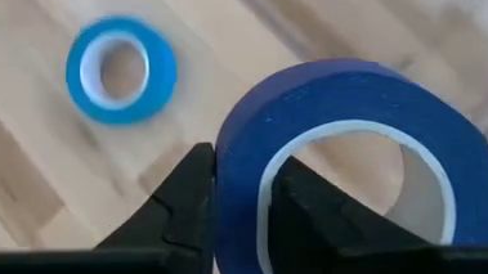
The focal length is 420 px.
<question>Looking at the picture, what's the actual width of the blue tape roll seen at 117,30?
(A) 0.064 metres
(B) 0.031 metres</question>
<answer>(A)</answer>
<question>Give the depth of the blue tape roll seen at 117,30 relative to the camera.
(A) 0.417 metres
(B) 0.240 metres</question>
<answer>(B)</answer>
